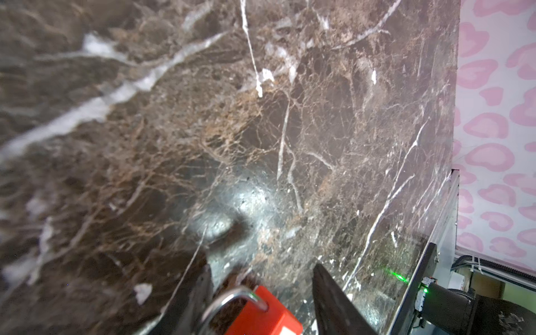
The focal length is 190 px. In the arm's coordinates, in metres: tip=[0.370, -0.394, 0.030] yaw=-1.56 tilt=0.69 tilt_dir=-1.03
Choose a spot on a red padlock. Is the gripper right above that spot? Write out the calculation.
Red padlock: at (261, 315)
Where the gripper would land: (240, 257)
Gap right in the picture: about 0.004 m
Gap up in the picture: about -0.025 m
Picture right, in the arm's axes = (cos(yaw), sin(yaw)) = (cos(-1.56), sin(-1.56)) = (0.011, -1.000)
Picture up, in the arm's axes = (-sin(yaw), cos(yaw)) = (1.000, 0.011)
Move = gap right * picture right + gap up * picture up = 0.004 * (0.011, -1.000) + (-0.025) * (1.000, 0.011) = (-0.025, -0.004) m
Target = tip + move = (0.370, -0.394) + (-0.025, -0.004) = (0.345, -0.398) m
Length of the move = sqrt((-0.025)^2 + (-0.004)^2) = 0.025 m
Lined up (within 0.02 m)? 0.025 >= 0.02, so no
